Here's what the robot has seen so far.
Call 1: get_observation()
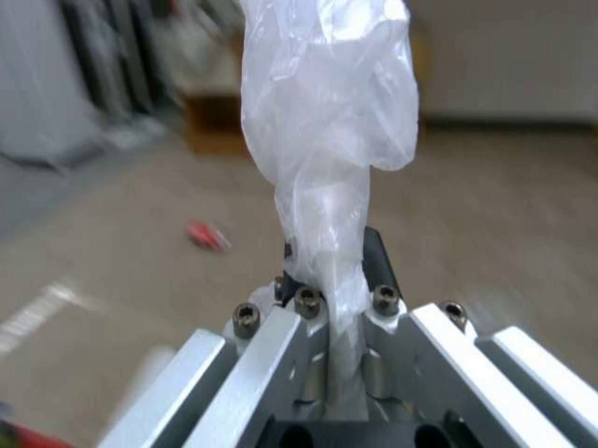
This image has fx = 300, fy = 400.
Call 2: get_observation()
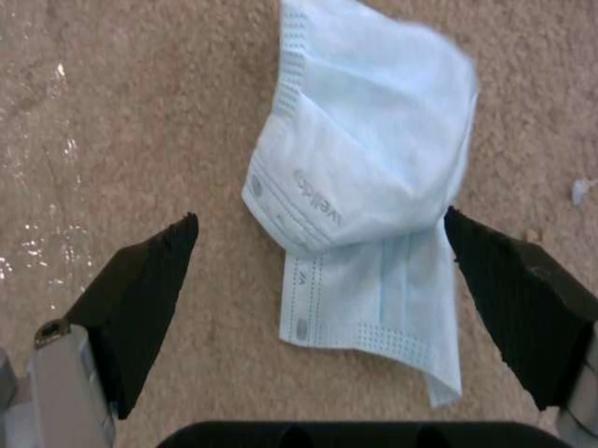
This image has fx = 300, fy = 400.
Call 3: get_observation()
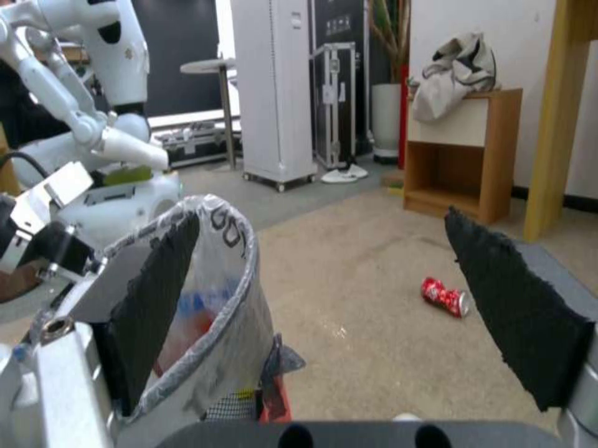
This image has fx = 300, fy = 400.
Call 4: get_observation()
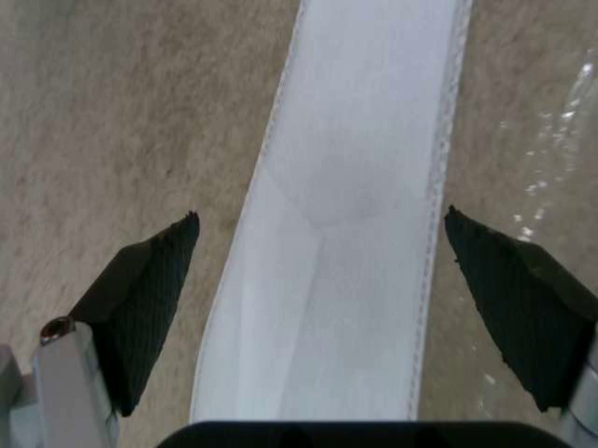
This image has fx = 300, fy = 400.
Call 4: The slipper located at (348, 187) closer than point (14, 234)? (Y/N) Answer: Y
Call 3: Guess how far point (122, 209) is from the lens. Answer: 126.8 centimetres
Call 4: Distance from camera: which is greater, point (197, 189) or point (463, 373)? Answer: point (197, 189)
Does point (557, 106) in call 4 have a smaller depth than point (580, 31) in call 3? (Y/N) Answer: Y
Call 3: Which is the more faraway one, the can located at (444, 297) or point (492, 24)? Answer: point (492, 24)
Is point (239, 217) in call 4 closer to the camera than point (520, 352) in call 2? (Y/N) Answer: N
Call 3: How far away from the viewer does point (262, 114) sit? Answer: 206.9 centimetres
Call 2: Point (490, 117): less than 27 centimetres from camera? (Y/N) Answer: Y
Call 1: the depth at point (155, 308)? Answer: 82.0 centimetres
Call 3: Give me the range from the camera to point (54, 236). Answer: 30.4 centimetres
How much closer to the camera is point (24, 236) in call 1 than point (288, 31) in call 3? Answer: 77.8 centimetres
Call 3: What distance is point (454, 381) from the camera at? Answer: 67.8 centimetres
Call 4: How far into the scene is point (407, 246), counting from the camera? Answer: 13.3 centimetres
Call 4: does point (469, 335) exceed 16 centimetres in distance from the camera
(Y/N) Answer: N
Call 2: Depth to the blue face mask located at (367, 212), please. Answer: 12.6 centimetres
